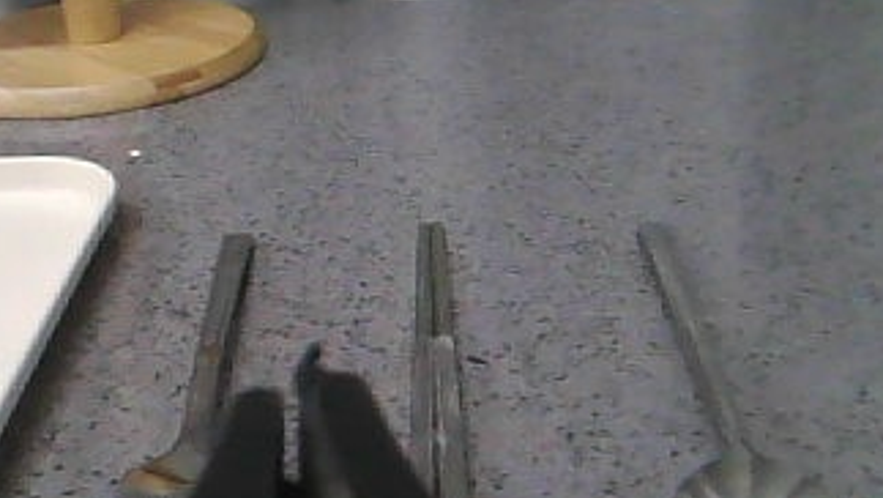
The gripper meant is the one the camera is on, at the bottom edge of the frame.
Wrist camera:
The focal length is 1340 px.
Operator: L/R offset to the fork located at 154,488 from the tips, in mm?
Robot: Left: 29 millimetres
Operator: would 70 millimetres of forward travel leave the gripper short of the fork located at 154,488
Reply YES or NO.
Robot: YES
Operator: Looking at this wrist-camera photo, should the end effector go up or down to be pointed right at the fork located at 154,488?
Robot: Down
